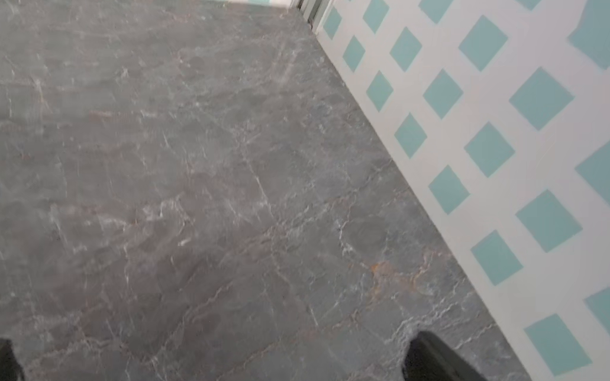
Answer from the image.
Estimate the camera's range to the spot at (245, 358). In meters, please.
0.219 m

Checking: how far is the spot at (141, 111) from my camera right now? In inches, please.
11.2 in

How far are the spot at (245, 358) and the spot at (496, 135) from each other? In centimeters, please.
24.7 cm

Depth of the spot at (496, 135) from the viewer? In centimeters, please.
34.5 cm

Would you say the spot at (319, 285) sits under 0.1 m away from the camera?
No

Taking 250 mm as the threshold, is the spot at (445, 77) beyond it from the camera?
Yes

